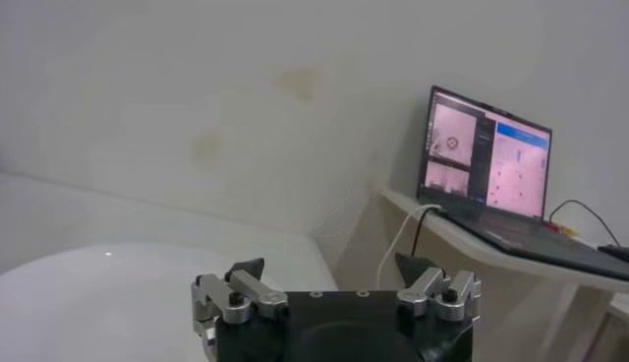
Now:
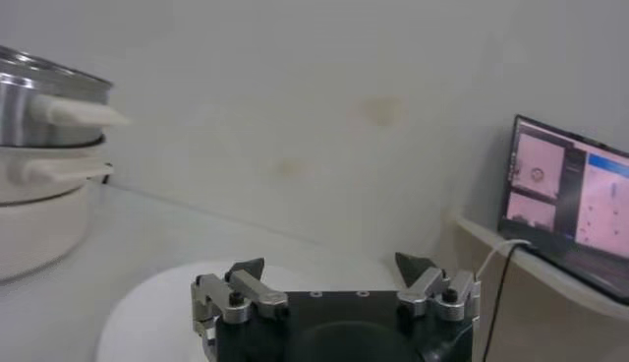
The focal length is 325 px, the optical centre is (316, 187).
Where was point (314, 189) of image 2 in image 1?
[235, 166]
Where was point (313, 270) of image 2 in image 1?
[232, 247]
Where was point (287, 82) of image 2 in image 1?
[198, 52]
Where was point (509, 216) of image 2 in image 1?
[427, 184]
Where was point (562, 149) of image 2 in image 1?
[474, 118]
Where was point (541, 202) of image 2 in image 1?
[455, 169]
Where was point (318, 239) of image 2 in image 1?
[244, 217]
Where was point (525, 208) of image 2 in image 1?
[441, 175]
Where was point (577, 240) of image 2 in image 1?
[487, 203]
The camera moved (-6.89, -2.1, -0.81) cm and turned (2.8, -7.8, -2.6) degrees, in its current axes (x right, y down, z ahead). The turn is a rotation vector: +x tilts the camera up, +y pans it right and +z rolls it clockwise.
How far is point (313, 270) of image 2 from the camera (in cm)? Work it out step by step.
Match in image 1: (232, 247)
Lens distortion: small
Without the rotation = (232, 247) rotated by (-2.8, 7.8, 2.6) degrees = (274, 259)
Shift in x = 274 - 313 = -39 px
Pixels from centre = 274 - 316 = -42 px
Depth = (focal length · move right - pixels from centre · move ahead) / shift = (325 · (-6.89) - (-42) · (-0.81)) / (-39) = (-2239.25 - 34.02) / (-39) = -2273.27 / (-39) = 58.3 cm
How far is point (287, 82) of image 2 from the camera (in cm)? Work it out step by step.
Match in image 1: (198, 52)
Lens distortion: small
Without the rotation = (198, 52) rotated by (-2.8, 7.8, 2.6) degrees = (253, 71)
Shift in x = 253 - 287 = -34 px
Pixels from centre = 253 - 316 = -63 px
Depth = (focal length · move right - pixels from centre · move ahead) / shift = (325 · (-6.89) - (-63) · (-0.81)) / (-34) = (-2239.25 - 51.03) / (-34) = -2290.28 / (-34) = 67.4 cm
